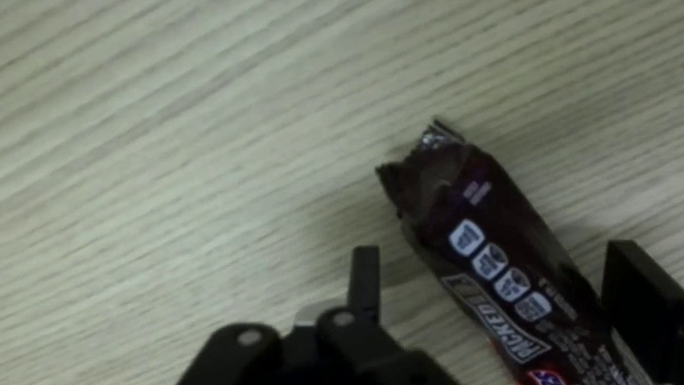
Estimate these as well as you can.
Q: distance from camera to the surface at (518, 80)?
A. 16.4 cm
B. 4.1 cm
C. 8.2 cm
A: A. 16.4 cm
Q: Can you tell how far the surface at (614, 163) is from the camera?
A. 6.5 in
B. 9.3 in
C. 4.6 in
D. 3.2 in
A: A. 6.5 in
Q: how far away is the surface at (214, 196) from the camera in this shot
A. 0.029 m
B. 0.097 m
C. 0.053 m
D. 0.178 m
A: D. 0.178 m
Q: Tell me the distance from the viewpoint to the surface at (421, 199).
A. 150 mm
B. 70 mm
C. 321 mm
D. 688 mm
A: A. 150 mm
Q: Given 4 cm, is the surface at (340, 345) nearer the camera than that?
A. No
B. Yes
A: A. No
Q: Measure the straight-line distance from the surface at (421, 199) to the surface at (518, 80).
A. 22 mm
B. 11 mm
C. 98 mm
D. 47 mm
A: D. 47 mm
